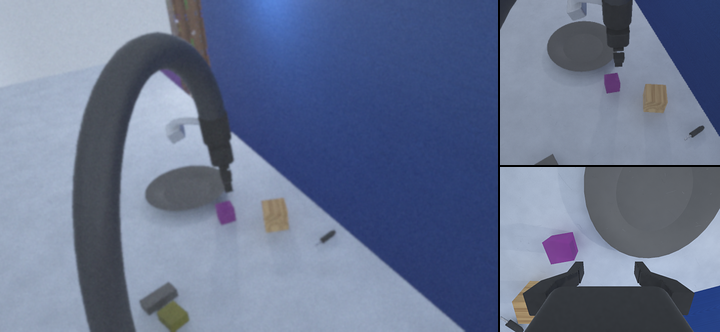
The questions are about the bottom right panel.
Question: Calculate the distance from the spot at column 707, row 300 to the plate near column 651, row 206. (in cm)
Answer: 64.1

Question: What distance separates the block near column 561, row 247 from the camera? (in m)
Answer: 0.148

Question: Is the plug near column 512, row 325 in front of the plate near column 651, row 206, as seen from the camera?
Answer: No.

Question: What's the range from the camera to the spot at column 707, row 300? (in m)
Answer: 0.554

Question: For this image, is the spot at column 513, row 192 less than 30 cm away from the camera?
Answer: Yes.

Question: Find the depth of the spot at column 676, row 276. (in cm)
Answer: 22.1

